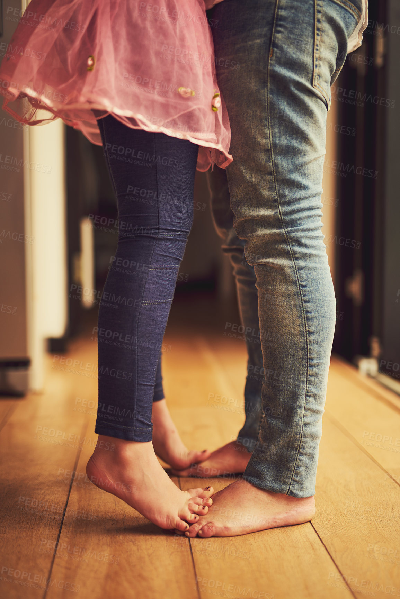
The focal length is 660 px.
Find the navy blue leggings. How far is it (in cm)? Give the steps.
Pixel: (140, 270)
Endpoints: (123, 438), (154, 133)
Apparent size = sqrt((154 - 123)^2 + (438 - 133)^2) = 307 px
Actual size ≈ 47.0 cm
Distance from the camera = focal length * actual size / apparent size = 660 * 47.0 / 307 = 101.0 cm
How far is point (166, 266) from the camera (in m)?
1.034
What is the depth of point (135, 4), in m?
0.968
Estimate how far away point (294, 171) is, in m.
1.020
